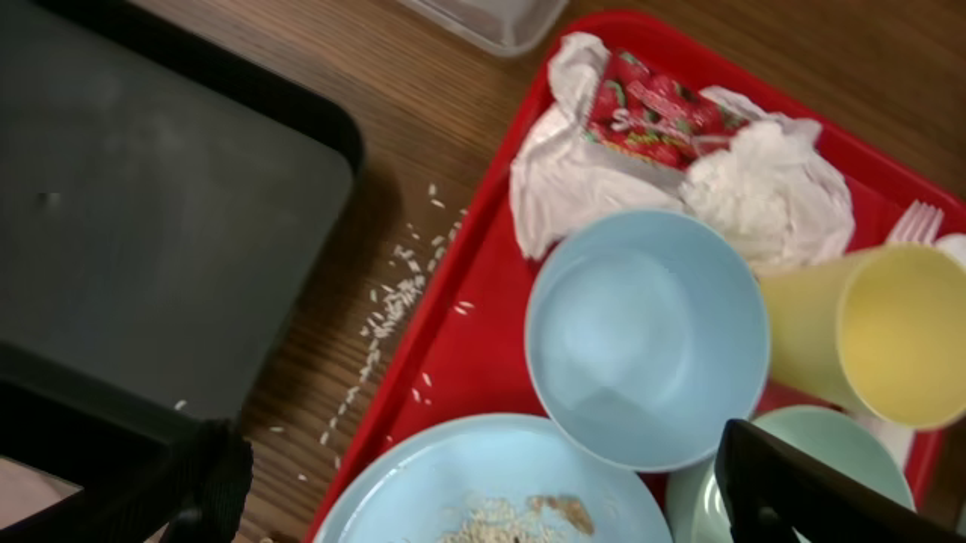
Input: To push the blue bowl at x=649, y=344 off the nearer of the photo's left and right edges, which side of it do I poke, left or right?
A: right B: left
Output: B
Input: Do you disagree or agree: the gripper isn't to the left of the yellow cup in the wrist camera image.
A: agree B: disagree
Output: B
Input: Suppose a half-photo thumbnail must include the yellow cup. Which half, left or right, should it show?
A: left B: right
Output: B
